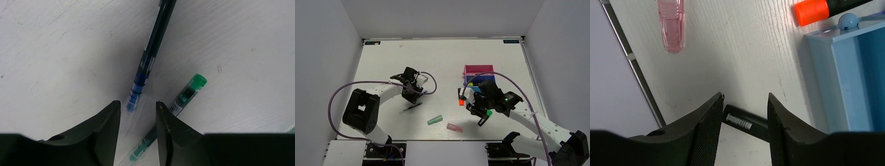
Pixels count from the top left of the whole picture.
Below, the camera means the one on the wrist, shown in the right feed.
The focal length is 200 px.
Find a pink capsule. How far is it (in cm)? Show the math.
Pixel: (670, 8)
Edges: (658, 11), (683, 10)
Span in pixels = √((683 - 658)² + (11 - 10)²) = 25 px
Physical span ≈ 2.6 cm
Depth = focal length · physical span / span in pixels = 200 · 2.6 / 25 = 20.8 cm
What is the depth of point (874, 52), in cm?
22.8
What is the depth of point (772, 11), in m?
0.228
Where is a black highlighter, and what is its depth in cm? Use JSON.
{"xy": [743, 123], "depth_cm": 24.7}
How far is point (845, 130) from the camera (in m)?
0.199
